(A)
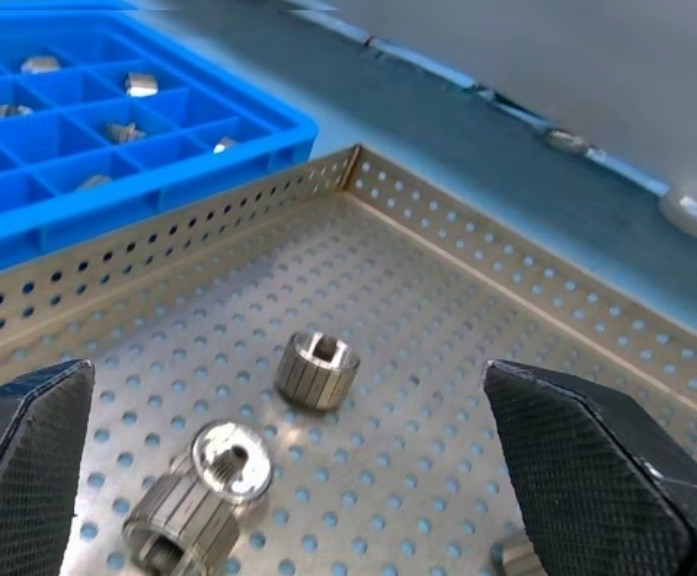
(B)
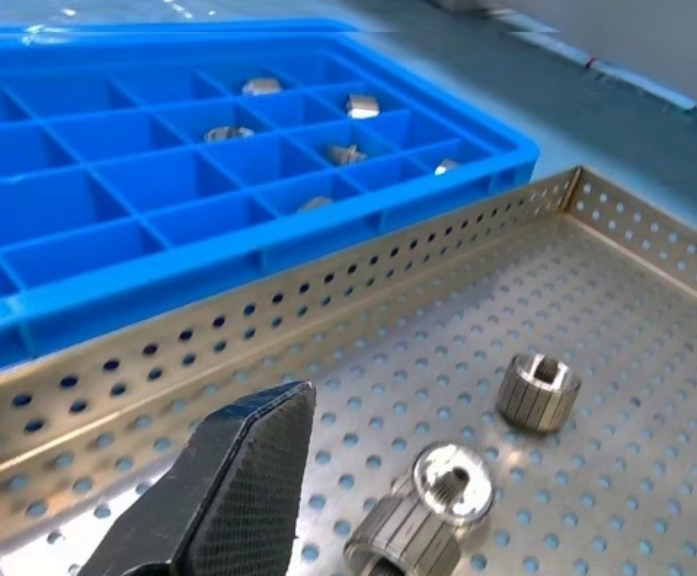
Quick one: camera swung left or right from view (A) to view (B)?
Left.
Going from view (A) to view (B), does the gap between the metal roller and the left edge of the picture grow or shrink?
Grow.
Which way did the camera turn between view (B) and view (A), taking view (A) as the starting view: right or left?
Left.
